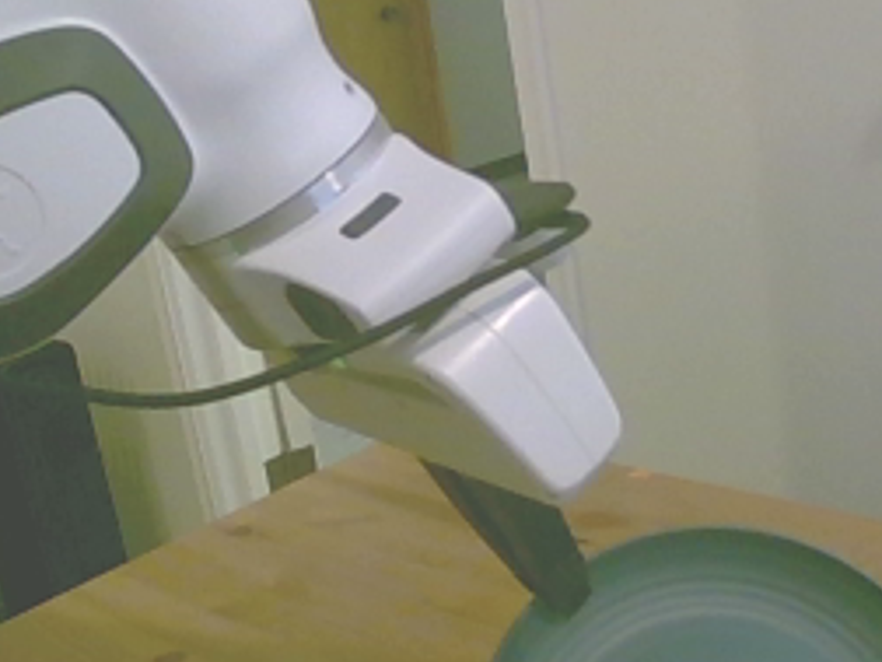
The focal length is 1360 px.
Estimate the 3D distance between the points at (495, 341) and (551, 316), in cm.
2.1
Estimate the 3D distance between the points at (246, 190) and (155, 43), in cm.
5.4
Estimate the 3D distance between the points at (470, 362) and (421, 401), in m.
0.059
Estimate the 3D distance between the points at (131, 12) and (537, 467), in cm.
18.7
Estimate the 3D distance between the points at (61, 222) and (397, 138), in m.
0.123
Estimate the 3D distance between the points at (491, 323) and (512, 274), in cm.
1.9
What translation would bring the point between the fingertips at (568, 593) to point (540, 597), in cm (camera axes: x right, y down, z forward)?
-1.1, -0.1, -1.0
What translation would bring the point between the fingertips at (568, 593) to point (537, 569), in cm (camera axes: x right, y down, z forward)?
-1.2, -1.6, -2.7
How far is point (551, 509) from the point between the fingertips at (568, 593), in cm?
5.0
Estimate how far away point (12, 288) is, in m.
0.385
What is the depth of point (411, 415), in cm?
49.6
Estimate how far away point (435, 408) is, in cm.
47.1
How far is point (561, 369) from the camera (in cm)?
44.2
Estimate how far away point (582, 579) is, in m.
0.567
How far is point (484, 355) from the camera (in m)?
0.428
